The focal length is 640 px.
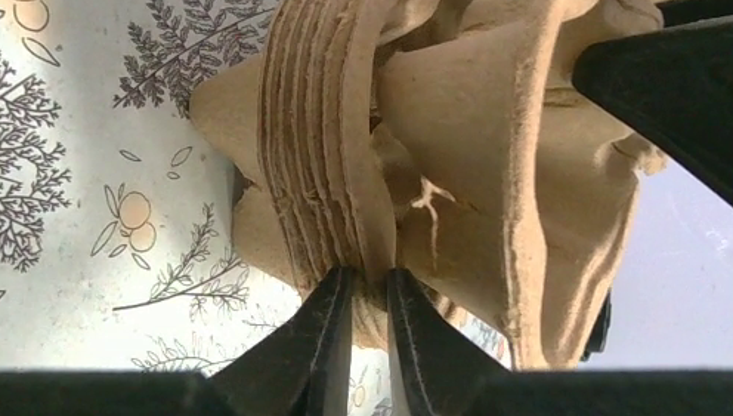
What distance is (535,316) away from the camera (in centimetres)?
12.9

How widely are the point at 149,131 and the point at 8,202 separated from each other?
1.68 inches

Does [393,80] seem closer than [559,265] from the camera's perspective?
Yes

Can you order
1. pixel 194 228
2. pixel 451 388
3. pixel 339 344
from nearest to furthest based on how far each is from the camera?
pixel 451 388 < pixel 339 344 < pixel 194 228

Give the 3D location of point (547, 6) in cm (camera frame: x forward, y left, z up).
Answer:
(10.6, -3.1, 3.4)

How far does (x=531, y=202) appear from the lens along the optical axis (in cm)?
11.4

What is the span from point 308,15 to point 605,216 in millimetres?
114

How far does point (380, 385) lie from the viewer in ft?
0.973

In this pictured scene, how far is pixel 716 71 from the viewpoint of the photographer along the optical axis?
6.08 inches

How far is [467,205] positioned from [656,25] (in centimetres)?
9.2

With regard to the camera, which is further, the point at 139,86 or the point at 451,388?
the point at 139,86

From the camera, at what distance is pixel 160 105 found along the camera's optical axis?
6.76 inches

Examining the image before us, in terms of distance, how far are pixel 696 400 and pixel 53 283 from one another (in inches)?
5.65

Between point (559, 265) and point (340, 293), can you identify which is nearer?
point (340, 293)

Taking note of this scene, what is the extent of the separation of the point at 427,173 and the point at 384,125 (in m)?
0.014

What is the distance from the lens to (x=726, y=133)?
15.9 centimetres

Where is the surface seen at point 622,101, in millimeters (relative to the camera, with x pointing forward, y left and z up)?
(170, -70, 29)

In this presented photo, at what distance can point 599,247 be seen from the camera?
0.193 metres

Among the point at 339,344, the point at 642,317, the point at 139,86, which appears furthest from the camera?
the point at 642,317

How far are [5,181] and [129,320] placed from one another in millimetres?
49

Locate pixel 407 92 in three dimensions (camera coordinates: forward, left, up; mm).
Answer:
(129, -8, 24)

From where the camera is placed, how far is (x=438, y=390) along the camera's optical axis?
0.076 metres

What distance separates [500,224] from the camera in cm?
12.2
